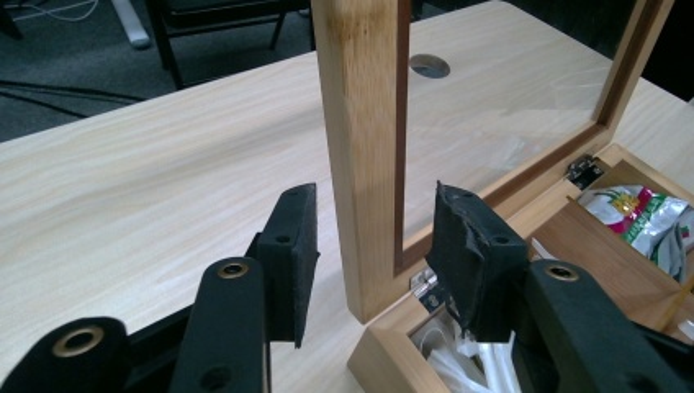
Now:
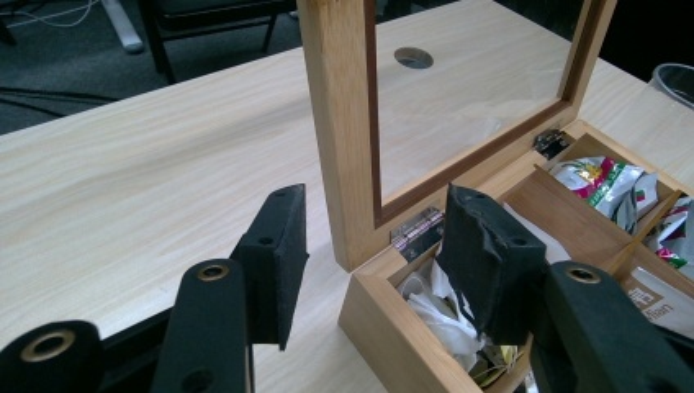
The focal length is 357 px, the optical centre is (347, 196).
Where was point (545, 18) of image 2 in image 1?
[588, 37]
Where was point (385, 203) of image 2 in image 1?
[406, 247]
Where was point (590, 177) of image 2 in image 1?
[625, 209]
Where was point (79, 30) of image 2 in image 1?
[86, 24]
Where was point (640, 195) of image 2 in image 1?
[684, 232]
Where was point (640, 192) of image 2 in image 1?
[685, 228]
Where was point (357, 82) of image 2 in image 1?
[384, 125]
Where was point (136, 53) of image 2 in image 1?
[143, 48]
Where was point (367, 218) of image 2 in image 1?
[386, 266]
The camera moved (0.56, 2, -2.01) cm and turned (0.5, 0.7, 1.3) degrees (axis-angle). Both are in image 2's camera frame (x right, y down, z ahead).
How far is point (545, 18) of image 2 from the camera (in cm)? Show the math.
In image 1: (588, 37)
Lens distortion: small
With the camera's turn undone = (588, 37) rotated by (-0.5, -0.7, -1.3) degrees = (577, 37)
Shift in x = 577 - 545 = 32 px
Pixels from centre = 577 - 347 = 230 px
Depth = (focal length * move right - pixels from centre * move ahead) / shift = (357 * 0.56 - 230 * (-2.01)) / 32 = (199.92 - (-462.3)) / 32 = 662.22 / 32 = 20.7 cm
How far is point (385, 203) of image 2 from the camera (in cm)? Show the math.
In image 1: (406, 247)
Lens distortion: small
With the camera's turn undone = (406, 247) rotated by (-0.5, -0.7, -1.3) degrees = (403, 249)
Shift in y = 249 - 203 = 46 px
Pixels from centre = 249 - 196 = 53 px
Depth = (focal length * move down - pixels from centre * move ahead) / shift = (357 * 2 - 53 * (-2.01)) / 46 = (714 - (-106.53)) / 46 = 820.53 / 46 = 17.8 cm
